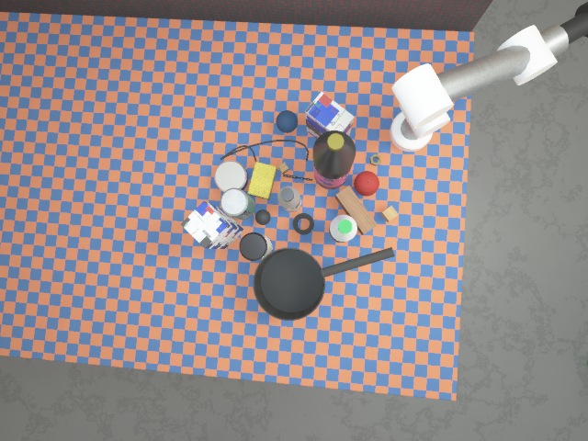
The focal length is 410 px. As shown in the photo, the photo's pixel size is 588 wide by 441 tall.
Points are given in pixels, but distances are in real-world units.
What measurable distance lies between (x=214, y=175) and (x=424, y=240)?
0.560 meters

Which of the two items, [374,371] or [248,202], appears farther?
[374,371]

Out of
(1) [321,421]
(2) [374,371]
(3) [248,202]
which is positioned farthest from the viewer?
(1) [321,421]

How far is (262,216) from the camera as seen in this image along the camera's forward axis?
3.404 ft

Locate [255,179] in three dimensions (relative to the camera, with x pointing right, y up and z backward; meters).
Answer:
(-0.097, 0.104, -1.057)

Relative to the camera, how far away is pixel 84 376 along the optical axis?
1.886 m

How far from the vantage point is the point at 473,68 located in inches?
30.21

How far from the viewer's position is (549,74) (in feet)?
6.099

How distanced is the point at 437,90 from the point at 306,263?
52.2cm

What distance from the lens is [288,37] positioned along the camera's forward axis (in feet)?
3.639

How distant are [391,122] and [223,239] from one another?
20.70 inches

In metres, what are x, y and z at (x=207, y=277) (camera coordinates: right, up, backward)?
(-0.226, -0.149, -1.075)

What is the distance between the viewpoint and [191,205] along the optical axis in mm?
1091

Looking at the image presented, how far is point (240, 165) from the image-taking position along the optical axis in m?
1.055

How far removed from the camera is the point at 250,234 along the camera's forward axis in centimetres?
95.3

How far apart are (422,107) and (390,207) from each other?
345 mm

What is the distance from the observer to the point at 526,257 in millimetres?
1807

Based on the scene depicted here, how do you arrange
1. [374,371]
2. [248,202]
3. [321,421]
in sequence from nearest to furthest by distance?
[248,202], [374,371], [321,421]

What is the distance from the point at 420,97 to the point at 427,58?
0.431m

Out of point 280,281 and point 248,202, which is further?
point 280,281

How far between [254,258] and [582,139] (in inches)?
66.40

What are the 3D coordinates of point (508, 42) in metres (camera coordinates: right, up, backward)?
(0.429, 0.356, -0.828)
